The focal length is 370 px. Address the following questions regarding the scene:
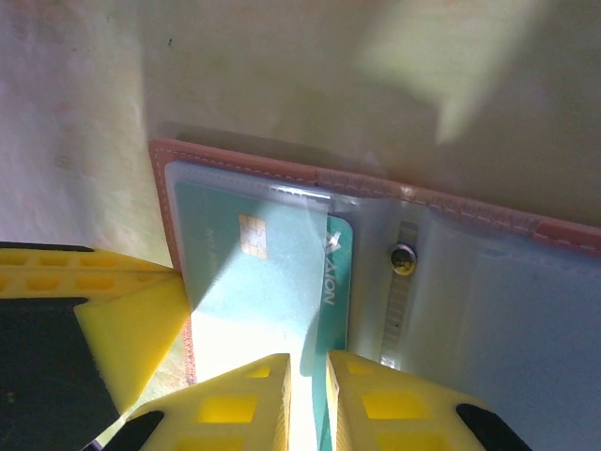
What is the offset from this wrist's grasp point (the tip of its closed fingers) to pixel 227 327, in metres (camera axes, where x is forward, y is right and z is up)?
(0.023, -0.026, 0.004)

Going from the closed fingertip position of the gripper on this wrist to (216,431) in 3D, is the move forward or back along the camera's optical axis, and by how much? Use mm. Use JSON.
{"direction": "back", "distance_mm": 35}

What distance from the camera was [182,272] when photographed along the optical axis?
4.67 inches

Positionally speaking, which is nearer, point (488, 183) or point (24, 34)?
point (488, 183)

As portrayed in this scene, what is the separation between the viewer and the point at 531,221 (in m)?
0.063

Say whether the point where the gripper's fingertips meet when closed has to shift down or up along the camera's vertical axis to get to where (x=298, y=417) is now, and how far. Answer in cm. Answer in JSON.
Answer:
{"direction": "down", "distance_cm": 2.3}

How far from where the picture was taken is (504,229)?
0.065 m

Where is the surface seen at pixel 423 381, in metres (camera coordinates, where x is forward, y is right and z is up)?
(0.073, 0.024, -0.031)

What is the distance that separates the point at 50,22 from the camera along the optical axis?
12.7 cm

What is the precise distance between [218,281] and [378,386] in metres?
0.057

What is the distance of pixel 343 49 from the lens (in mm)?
72

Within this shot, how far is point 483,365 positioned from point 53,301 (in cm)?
10.0

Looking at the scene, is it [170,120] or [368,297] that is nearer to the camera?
[368,297]

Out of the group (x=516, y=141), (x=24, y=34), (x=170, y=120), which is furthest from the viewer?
(x=24, y=34)

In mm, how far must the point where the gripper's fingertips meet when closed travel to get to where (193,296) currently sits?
48

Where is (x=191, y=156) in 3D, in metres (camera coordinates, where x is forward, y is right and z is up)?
(0.105, -0.032, 0.020)

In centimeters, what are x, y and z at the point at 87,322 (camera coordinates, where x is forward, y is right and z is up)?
(9.0, -5.4, -2.4)

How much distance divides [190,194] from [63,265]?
5.0 cm

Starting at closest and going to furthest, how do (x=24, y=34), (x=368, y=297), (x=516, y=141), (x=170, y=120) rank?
(x=516, y=141) → (x=368, y=297) → (x=170, y=120) → (x=24, y=34)

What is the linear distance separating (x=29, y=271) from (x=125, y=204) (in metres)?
0.044

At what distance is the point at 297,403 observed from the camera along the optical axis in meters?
0.108

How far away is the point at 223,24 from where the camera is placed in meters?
0.086

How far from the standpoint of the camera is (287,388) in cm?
8.5

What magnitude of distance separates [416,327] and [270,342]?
0.146 feet

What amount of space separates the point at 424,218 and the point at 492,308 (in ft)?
0.069

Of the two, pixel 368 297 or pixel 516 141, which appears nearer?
pixel 516 141

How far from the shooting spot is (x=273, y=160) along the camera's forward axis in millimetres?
91
